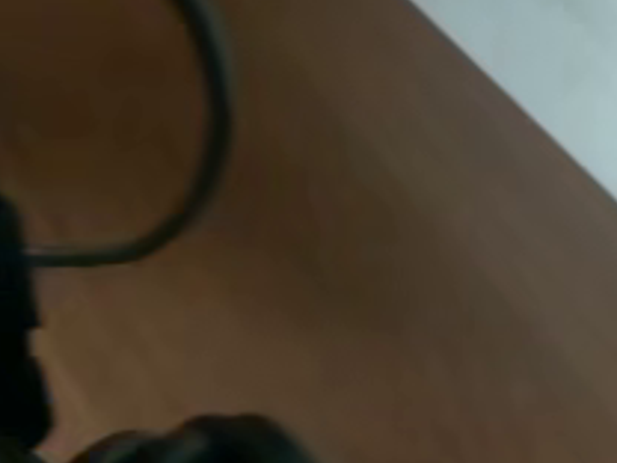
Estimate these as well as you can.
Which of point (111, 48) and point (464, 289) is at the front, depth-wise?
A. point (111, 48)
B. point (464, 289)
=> B.
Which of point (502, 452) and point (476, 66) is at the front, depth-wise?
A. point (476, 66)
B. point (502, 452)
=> B.
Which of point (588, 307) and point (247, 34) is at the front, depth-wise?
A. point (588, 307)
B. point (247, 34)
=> A.
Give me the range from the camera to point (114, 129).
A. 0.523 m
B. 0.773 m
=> B.
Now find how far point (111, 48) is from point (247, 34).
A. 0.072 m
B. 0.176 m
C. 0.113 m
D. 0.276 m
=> C.
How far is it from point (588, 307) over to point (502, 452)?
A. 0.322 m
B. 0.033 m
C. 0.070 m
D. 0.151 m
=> D.
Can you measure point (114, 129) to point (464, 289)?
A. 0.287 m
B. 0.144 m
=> A.
